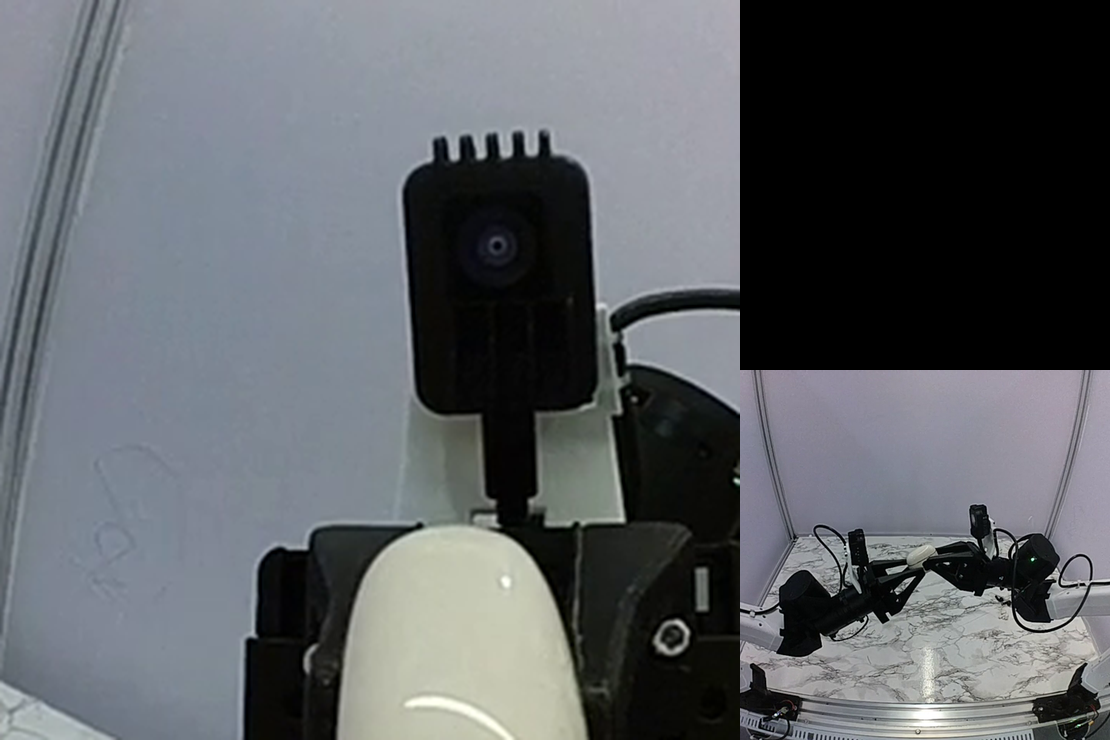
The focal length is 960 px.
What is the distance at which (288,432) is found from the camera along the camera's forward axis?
0.784 m

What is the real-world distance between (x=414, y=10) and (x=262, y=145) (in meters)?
0.174

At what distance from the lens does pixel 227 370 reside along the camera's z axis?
80.8cm

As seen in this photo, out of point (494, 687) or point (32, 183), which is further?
point (32, 183)

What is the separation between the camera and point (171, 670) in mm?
820

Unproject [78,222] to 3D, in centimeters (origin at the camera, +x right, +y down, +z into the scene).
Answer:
(-27.9, -14.1, 88.0)

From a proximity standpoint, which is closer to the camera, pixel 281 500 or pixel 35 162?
pixel 281 500

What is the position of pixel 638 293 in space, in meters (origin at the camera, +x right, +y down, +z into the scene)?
(0.196, -0.057, 0.678)

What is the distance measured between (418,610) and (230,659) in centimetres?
75.4

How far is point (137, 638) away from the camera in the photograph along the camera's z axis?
0.835m

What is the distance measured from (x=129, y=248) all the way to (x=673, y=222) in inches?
18.82

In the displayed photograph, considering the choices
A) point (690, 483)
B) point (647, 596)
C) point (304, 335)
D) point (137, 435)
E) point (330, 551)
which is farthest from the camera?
point (137, 435)

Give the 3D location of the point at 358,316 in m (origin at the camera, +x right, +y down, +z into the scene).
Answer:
(-0.009, -0.043, 0.764)

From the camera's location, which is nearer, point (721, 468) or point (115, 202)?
point (721, 468)

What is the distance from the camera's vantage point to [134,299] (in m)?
0.849

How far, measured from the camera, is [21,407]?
88.0 cm

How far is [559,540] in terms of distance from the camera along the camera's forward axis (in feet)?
0.530

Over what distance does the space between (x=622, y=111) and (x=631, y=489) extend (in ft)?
1.673

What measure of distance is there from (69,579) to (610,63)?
2.172 feet

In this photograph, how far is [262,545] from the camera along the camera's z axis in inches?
31.11

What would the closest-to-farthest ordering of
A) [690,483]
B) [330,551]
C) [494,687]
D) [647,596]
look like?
1. [494,687]
2. [647,596]
3. [330,551]
4. [690,483]

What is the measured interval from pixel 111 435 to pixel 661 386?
67.8 centimetres

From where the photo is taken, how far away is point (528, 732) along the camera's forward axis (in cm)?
7.6
